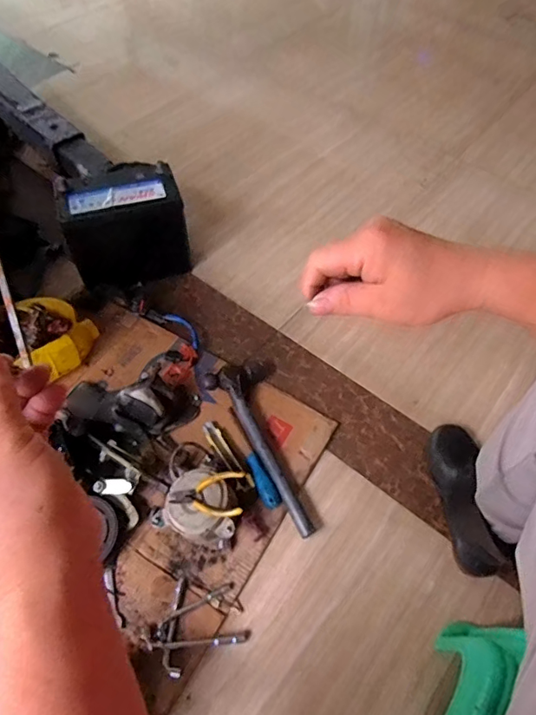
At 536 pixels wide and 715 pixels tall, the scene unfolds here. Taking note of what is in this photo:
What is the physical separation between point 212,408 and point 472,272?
647 mm

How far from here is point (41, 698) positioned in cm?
20.2

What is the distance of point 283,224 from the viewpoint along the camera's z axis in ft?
4.077

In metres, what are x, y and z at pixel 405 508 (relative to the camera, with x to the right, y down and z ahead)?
(0.228, 0.250, 0.820)

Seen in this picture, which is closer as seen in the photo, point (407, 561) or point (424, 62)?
point (407, 561)

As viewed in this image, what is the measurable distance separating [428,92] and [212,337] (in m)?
1.255

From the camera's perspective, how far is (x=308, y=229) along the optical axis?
1.220 meters

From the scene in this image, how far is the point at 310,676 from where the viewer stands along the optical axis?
0.686m

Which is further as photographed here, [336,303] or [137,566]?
[137,566]

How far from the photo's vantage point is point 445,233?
1.256 meters

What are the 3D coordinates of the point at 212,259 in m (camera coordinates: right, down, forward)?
(-0.132, -0.232, 1.166)

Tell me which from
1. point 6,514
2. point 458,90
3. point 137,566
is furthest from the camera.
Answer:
point 458,90

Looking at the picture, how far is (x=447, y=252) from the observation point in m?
0.333

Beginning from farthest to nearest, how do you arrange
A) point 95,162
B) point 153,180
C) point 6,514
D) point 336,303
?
point 95,162, point 153,180, point 336,303, point 6,514

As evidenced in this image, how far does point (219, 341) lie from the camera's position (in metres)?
1.020

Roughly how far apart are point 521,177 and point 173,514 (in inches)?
51.67

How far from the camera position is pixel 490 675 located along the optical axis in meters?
0.516

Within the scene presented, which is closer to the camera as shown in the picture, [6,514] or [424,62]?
[6,514]

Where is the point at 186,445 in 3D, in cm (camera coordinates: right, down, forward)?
(-14.0, 15.0, 84.3)

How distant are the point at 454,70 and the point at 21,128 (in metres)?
1.434

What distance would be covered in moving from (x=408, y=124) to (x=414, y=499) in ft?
3.958

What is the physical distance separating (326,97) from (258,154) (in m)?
0.371

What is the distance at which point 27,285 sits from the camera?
44.02 inches
